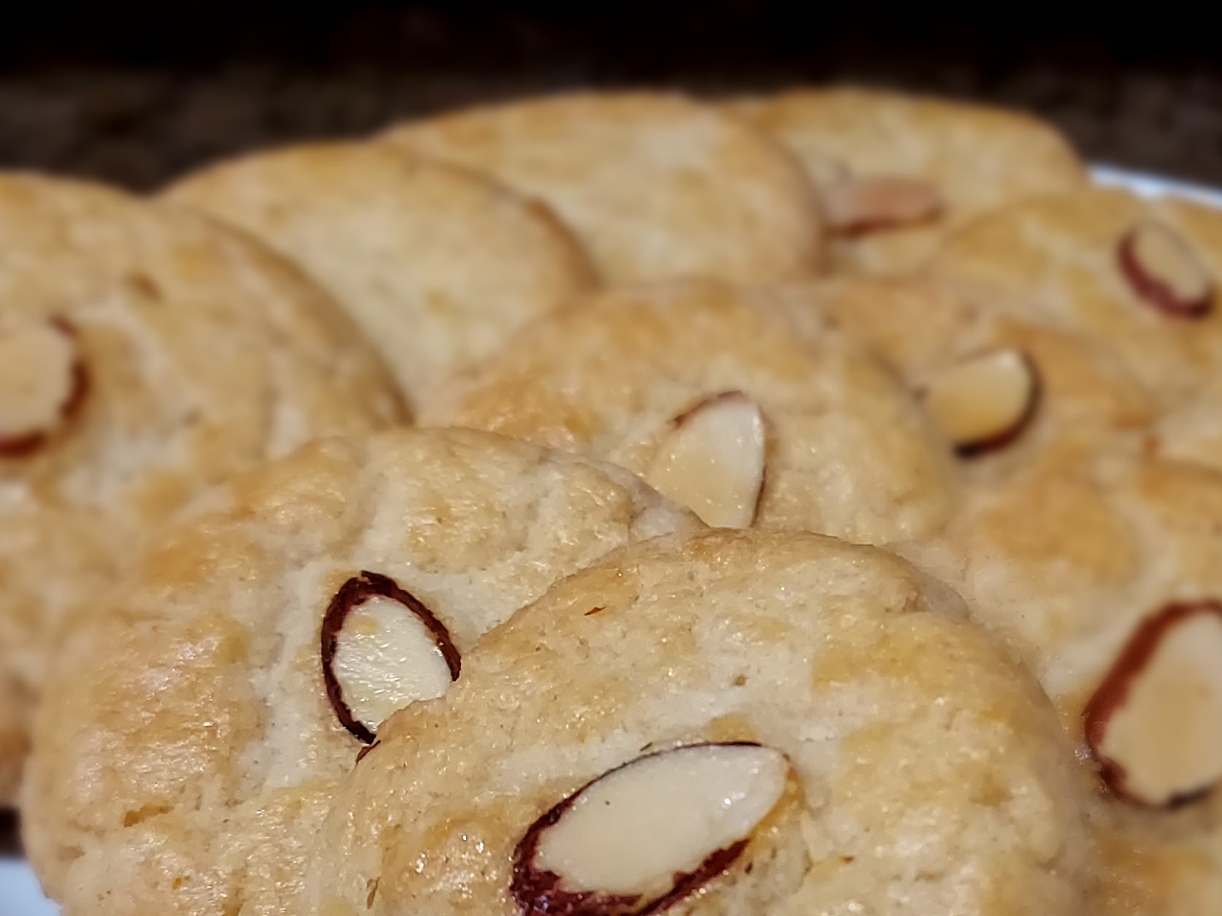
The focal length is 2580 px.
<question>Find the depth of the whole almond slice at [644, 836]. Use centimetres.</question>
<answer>~19.5 centimetres</answer>
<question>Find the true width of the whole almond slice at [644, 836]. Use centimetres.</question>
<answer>~1.1 centimetres</answer>
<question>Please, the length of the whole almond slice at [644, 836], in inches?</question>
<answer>~0.9 inches</answer>
